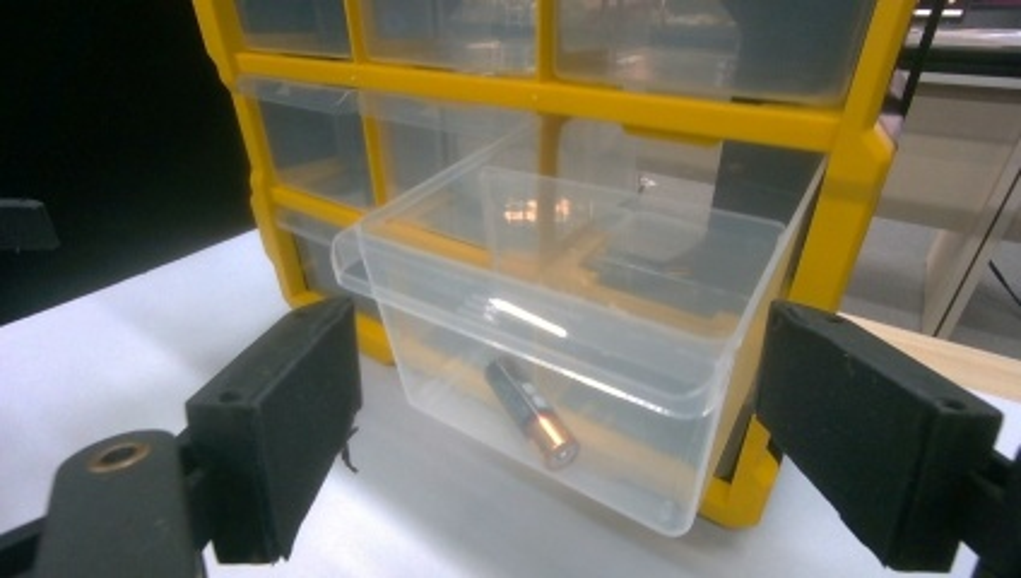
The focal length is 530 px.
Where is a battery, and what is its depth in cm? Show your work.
Location: (533, 413)
Endpoints: (493, 361), (569, 463)
Size in pixels = √((569 - 493)² + (463 - 361)²) = 127 px
Real size ≈ 4.0 cm
Distance = focal length · real size / size in pixels = 530 · 4.0 / 127 = 16.7 cm
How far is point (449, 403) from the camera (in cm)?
18.5
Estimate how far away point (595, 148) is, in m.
0.237
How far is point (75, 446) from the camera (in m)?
0.339
